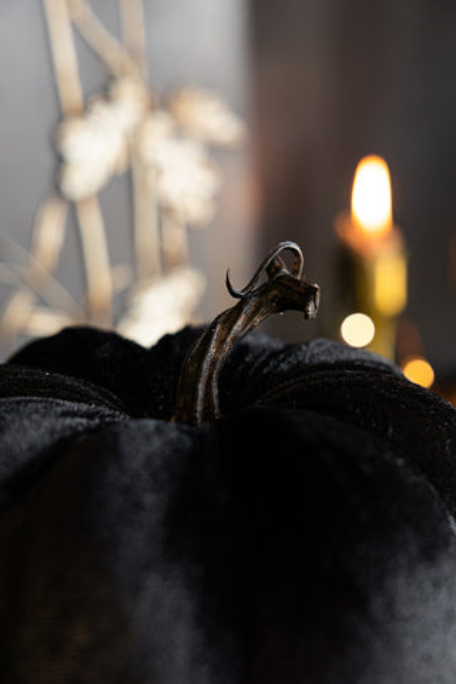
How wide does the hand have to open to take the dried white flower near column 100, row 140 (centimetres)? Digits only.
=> 3.5
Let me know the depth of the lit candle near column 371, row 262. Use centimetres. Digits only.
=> 52.1
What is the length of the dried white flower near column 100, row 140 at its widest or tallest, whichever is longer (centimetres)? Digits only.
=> 6.6
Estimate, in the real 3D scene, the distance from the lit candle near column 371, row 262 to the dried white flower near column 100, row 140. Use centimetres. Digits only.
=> 14.7
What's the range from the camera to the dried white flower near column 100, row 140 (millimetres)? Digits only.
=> 555
